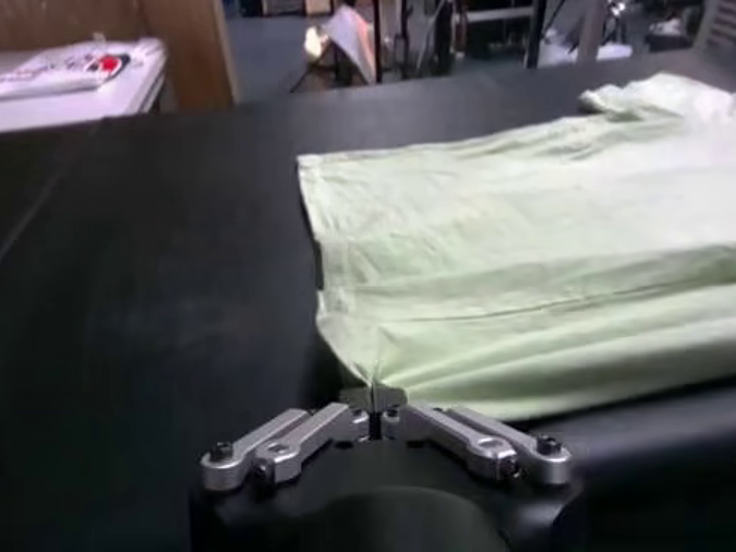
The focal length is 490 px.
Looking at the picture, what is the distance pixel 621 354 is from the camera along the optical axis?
24.8cm

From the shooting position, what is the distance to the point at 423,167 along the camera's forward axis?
1.506 ft

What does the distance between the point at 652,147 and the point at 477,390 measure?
0.34m

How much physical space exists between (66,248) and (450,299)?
11.82 inches

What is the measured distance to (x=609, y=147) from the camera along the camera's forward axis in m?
0.47

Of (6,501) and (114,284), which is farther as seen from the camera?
(114,284)

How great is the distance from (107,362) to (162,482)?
9.4 cm

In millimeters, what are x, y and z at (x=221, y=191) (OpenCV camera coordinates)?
(-135, -78, 448)

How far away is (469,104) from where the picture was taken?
1.973 ft

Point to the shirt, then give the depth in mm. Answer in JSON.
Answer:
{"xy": [574, 255], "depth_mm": 330}

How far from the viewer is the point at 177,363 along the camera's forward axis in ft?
0.90

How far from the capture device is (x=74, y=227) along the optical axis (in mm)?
407

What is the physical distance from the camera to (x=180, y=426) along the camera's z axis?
0.24 m

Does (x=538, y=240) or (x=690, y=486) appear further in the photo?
(x=538, y=240)

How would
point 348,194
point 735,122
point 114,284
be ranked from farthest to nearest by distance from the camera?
point 735,122 > point 348,194 > point 114,284

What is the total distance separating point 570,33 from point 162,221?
327.4 cm

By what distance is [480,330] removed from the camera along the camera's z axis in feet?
0.94

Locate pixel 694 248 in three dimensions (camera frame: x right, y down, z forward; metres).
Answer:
(0.205, -0.017, 0.315)
